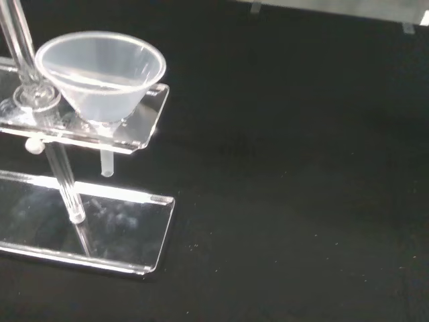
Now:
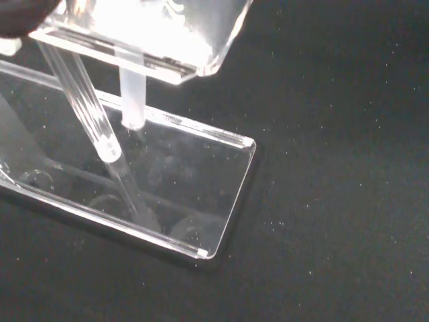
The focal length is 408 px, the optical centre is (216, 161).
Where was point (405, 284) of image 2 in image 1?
[273, 268]
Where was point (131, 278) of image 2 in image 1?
[101, 292]
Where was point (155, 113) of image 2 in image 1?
[105, 189]
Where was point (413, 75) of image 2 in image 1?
[266, 150]
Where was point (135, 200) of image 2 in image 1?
[98, 244]
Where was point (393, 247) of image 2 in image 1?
[264, 249]
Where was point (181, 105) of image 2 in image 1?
[123, 183]
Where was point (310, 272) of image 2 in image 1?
[216, 270]
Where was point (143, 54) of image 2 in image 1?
[113, 142]
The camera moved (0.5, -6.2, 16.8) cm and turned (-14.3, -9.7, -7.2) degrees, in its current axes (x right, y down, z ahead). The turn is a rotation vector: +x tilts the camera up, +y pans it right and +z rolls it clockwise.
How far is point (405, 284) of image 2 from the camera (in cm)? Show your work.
In image 1: (273, 268)
Lens distortion: small
Without the rotation = (273, 268) rotated by (14.3, 9.7, 7.2) degrees = (335, 176)
Shift in y = 176 - 284 = -108 px
Pixels from centre = 176 - 161 = 15 px
Depth = (focal length * move down - pixels from centre * move ahead) / shift = (408 * (-6.2) - 15 * 16.8) / (-108) = (-2529.6 - 252) / (-108) = -2781.6 / (-108) = 25.8 cm
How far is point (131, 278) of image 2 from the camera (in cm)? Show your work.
In image 1: (101, 292)
Lens distortion: small
Without the rotation = (101, 292) rotated by (14.3, 9.7, 7.2) degrees = (168, 174)
Shift in y = 174 - 278 = -104 px
Pixels from centre = 174 - 161 = 13 px
Depth = (focal length * move down - pixels from centre * move ahead) / shift = (408 * (-6.2) - 13 * 16.8) / (-104) = (-2529.6 - 218.4) / (-104) = -2748 / (-104) = 26.4 cm
